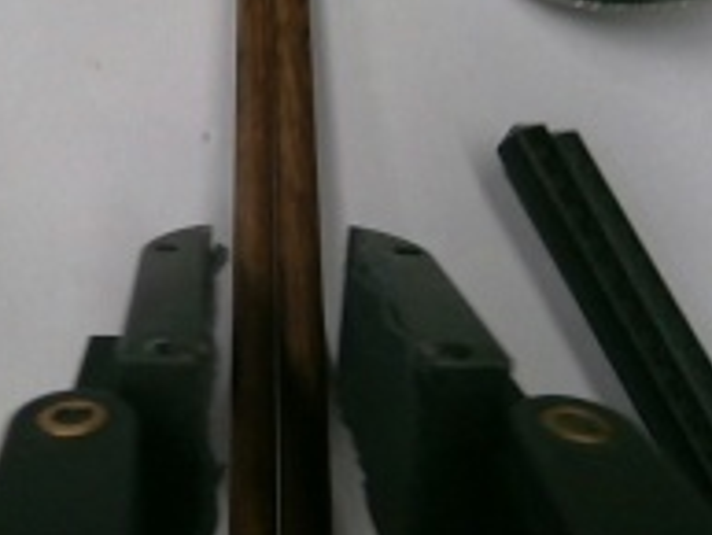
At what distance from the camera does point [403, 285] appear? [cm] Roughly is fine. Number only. 8
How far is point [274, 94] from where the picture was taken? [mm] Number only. 121
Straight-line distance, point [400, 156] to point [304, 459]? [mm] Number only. 55
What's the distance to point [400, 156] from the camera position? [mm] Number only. 127
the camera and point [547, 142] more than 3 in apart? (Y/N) Y.
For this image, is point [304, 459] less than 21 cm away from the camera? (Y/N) Y.
